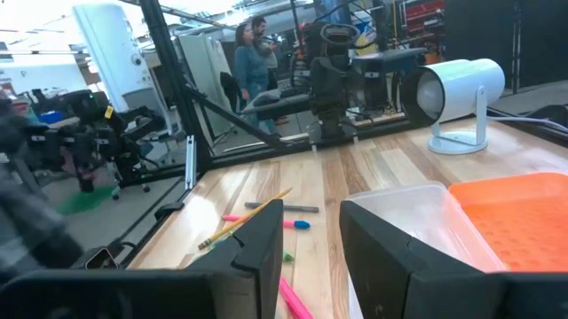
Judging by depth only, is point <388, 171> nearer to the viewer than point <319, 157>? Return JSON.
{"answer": true}
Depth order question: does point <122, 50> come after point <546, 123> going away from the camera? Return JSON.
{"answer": true}
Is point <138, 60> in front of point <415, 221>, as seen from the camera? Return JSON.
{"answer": false}
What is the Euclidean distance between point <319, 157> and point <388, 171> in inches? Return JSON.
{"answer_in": 7.6}
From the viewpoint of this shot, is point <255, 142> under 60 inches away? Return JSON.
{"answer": true}
